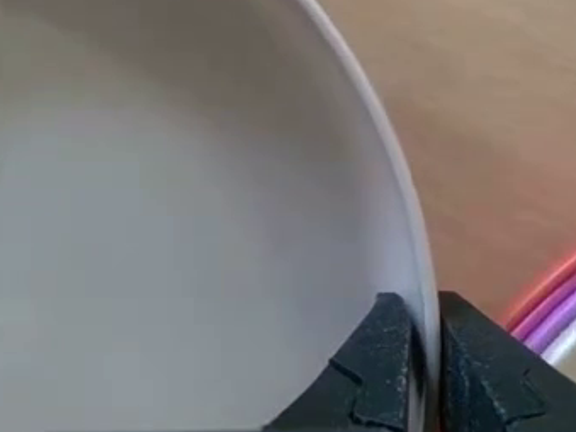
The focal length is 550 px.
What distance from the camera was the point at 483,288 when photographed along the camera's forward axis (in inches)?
5.38

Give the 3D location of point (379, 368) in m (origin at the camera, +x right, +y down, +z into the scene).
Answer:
(0.012, 0.020, 0.071)

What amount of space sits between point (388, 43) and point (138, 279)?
7.8cm

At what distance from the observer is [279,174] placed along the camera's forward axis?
0.121 metres

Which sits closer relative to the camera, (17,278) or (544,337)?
(544,337)

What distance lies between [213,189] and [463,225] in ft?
0.200

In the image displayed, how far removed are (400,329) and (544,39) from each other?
8.5 cm

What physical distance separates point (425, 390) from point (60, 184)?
90 millimetres

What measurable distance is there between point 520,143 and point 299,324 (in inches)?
2.72

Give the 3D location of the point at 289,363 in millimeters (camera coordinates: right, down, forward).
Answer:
(1, 32, 119)

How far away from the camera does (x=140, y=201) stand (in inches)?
5.02

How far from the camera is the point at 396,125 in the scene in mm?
130

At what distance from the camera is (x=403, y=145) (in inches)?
5.16

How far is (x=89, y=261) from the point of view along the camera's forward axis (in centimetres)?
12.9

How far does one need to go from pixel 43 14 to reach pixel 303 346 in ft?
0.297

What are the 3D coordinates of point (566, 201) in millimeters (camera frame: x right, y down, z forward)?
(71, -4, 132)

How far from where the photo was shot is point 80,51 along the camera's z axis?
12.8 cm

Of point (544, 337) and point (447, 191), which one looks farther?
point (447, 191)

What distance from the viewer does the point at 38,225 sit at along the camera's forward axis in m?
0.131

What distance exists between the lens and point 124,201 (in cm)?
12.8
